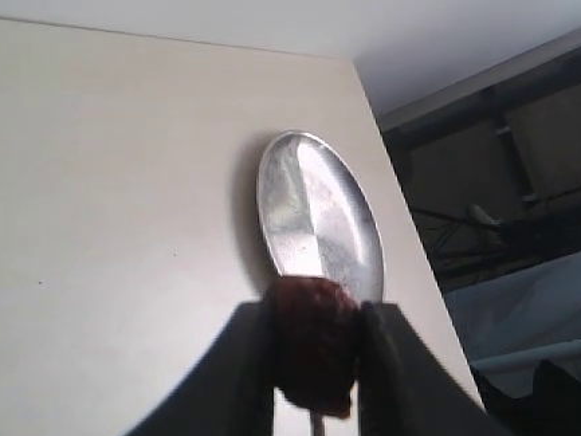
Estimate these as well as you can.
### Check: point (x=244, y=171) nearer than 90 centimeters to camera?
yes

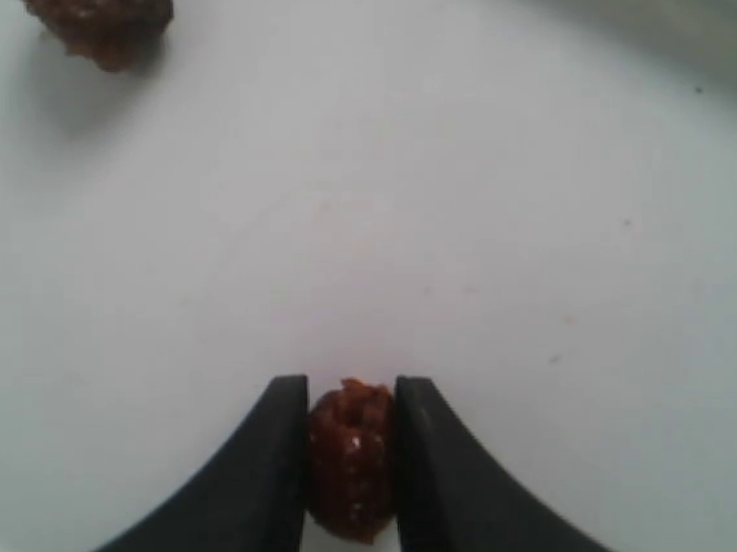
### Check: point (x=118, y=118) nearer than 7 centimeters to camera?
no

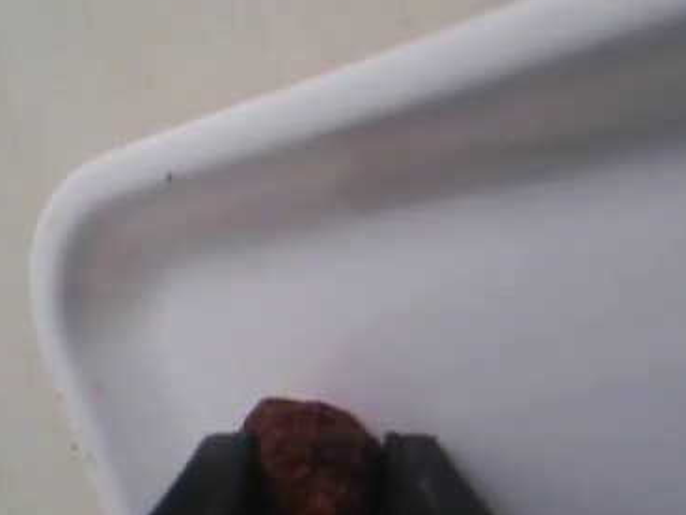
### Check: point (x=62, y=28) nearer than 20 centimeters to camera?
yes

